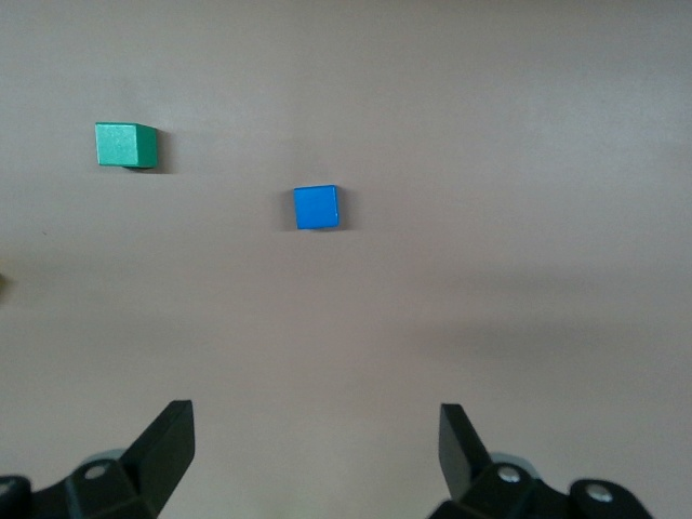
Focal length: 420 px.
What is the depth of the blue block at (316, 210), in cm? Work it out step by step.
Physical size ≈ 5.0 cm
Edges: (315, 186), (318, 229)
Size in pixels = √((318 − 315)² + (229 − 186)²) = 43 px
Distance = focal length × physical size / size in pixels = 420 × 5.0 / 43 = 48.8 cm
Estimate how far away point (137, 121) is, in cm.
53.2
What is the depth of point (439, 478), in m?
0.625
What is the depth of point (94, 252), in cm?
56.5
